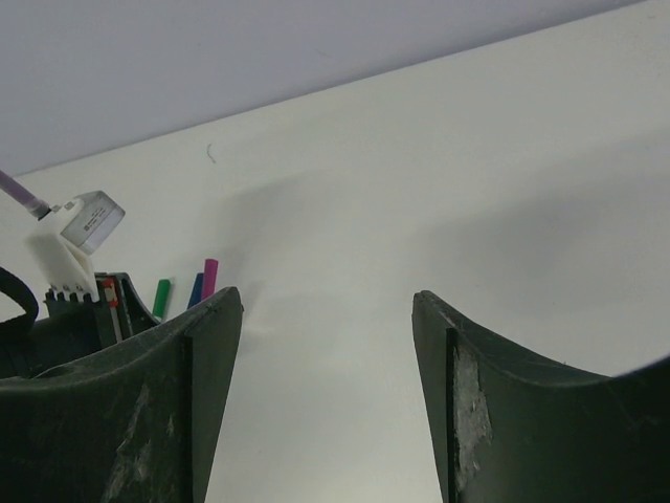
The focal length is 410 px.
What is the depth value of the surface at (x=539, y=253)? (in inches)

14.0 inches

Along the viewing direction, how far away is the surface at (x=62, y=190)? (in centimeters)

56.8 centimeters

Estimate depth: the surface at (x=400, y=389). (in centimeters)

33.8 centimeters

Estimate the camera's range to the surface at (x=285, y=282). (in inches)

16.2 inches

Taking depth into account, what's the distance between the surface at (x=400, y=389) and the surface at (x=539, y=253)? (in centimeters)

16.8 centimeters

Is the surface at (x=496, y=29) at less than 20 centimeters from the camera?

No

